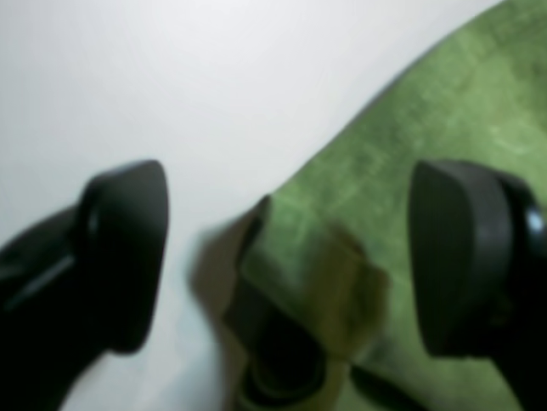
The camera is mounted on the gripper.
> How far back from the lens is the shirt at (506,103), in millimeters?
173 mm
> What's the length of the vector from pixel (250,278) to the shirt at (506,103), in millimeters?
118 mm
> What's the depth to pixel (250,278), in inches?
5.5 in
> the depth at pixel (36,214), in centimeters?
12.4 cm
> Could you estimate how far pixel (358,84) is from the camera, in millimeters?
156 mm
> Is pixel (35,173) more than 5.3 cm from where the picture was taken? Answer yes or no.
yes
